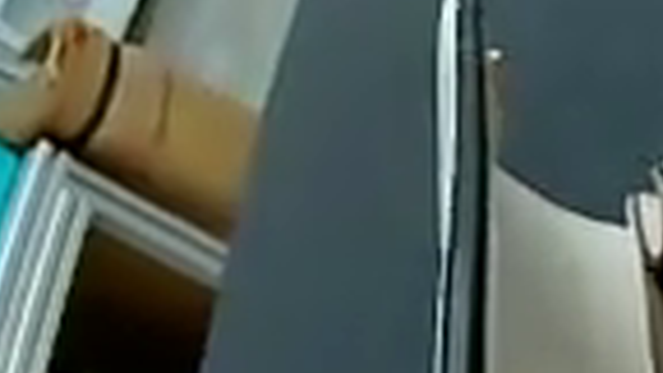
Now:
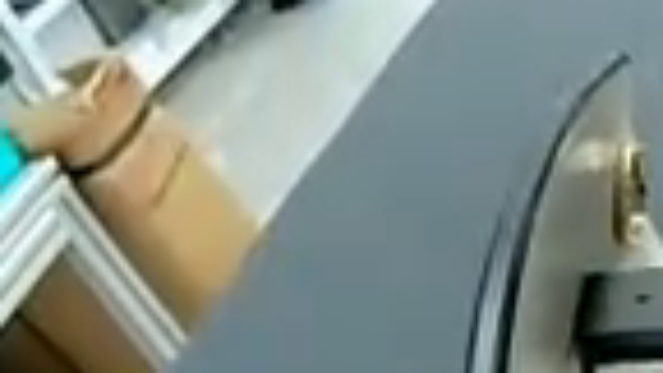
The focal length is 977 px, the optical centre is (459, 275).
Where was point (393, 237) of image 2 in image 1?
[384, 117]
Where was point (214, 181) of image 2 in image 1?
[210, 93]
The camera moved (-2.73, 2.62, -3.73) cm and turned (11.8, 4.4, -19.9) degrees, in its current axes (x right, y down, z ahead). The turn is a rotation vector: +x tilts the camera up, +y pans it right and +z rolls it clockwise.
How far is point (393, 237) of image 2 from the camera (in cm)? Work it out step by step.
In image 1: (384, 117)
Lens distortion: small
With the camera's turn undone = (384, 117) rotated by (-11.8, -4.4, 19.9) degrees = (334, 286)
Parallax in x = 334 − 393 = -59 px
Pixels from centre = 334 − 459 = -125 px
Depth = (focal length × move right − pixels from centre × move ahead) / parallax = (977 × (-2.73) − (-125) × (-3.73)) / (-59) = (-2667.21 − 466.25) / (-59) = -3133.46 / (-59) = 53.1 cm
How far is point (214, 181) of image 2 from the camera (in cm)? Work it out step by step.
In image 1: (210, 93)
Lens distortion: too large to triangulate
Depth ≈ 113.1 cm
